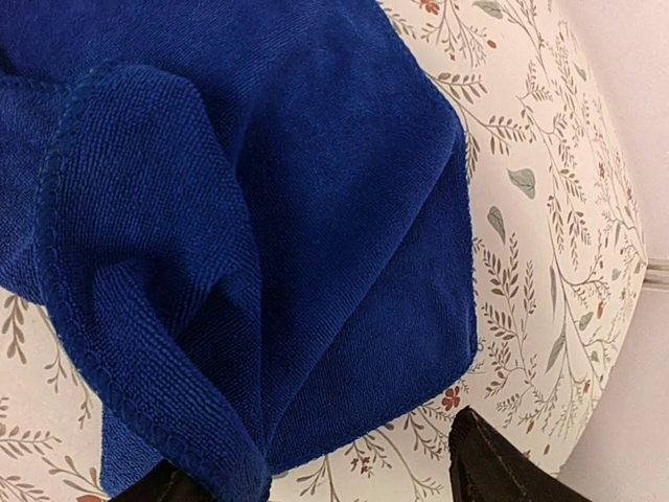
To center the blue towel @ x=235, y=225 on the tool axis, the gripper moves 2.8 centimetres to the left and 5.4 centimetres up.
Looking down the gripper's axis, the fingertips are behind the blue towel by 2.3 centimetres.
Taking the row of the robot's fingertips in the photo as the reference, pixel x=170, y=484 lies below it.
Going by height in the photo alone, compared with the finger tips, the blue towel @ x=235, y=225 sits higher.
